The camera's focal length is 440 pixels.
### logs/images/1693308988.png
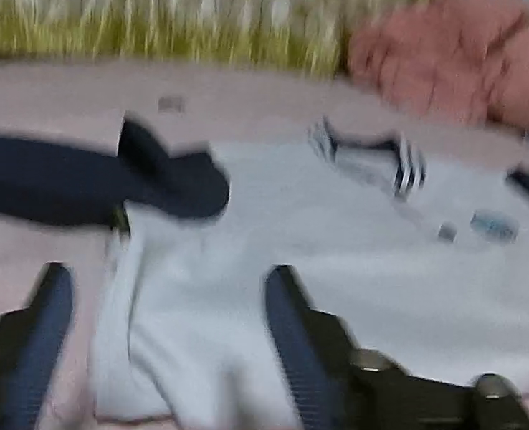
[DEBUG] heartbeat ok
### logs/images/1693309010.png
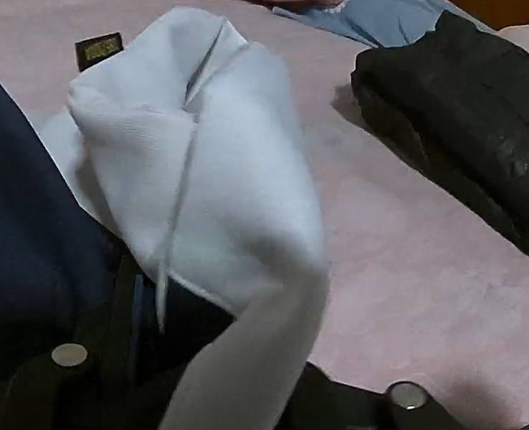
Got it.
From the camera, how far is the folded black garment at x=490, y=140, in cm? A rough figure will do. Approximately 35 cm
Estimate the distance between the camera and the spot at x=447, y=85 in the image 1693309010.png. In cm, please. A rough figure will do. Approximately 38 cm
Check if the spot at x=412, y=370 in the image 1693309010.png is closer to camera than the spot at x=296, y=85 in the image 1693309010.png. Yes
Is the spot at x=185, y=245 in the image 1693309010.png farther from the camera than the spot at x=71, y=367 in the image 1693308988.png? No
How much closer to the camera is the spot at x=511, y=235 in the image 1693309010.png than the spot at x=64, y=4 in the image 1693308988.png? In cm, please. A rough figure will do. 67 cm
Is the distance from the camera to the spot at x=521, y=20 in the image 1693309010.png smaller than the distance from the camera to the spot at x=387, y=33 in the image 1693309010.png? No
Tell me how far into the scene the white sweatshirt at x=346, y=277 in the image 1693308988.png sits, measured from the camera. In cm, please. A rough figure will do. Approximately 30 cm
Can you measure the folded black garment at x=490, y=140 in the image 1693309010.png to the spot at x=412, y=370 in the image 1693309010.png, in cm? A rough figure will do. Approximately 22 cm
